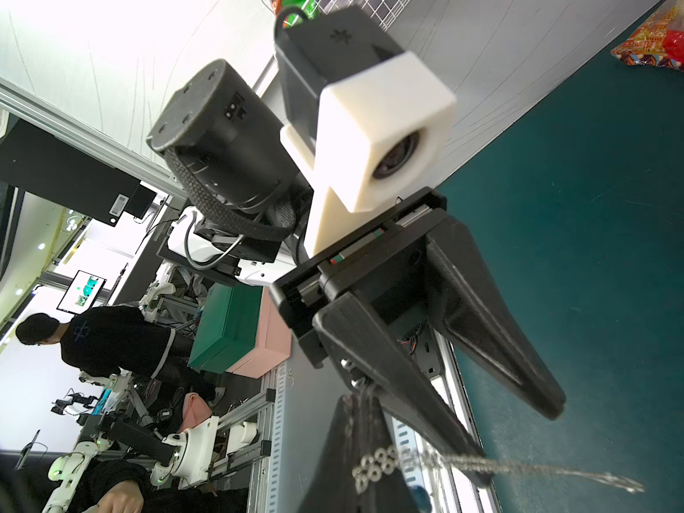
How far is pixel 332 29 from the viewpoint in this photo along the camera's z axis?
0.076m

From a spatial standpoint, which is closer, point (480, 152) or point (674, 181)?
point (674, 181)

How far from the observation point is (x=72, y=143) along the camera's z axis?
0.566m

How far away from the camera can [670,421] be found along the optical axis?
266 mm

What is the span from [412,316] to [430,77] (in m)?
0.113

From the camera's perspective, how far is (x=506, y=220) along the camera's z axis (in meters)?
0.481

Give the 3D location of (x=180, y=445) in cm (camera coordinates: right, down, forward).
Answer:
(-42.9, 46.7, 79.0)

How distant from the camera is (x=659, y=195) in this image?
0.339 meters

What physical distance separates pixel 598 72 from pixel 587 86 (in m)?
0.026

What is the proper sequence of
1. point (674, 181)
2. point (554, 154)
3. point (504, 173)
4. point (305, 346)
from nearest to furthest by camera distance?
1. point (305, 346)
2. point (674, 181)
3. point (554, 154)
4. point (504, 173)

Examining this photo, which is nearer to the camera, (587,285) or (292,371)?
(587,285)

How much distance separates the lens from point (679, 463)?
9.98 inches

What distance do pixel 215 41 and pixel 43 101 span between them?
338 millimetres

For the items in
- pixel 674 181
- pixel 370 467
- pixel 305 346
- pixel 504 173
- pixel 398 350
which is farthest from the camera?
pixel 504 173

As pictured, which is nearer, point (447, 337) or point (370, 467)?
point (370, 467)

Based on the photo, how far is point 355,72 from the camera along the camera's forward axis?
70 millimetres

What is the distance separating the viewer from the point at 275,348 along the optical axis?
0.747m

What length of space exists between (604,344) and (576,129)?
32.7 centimetres

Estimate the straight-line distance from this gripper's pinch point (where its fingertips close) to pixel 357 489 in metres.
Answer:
0.036

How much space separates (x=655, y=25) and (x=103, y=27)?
0.817 metres

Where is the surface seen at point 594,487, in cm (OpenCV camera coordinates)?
(25.5, 21.9, 28.7)

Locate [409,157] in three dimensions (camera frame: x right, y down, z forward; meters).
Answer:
(0.018, -0.024, 0.074)

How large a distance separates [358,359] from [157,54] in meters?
0.597

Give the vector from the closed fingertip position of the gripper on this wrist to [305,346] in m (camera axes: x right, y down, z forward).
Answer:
(-0.021, -0.010, 0.040)

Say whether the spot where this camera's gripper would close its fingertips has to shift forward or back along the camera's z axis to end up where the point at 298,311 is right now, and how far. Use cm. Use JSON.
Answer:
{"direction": "forward", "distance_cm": 3.8}

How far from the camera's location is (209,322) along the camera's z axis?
0.752m

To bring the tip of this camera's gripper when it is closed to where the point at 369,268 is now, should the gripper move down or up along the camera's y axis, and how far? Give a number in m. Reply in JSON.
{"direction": "up", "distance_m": 0.044}
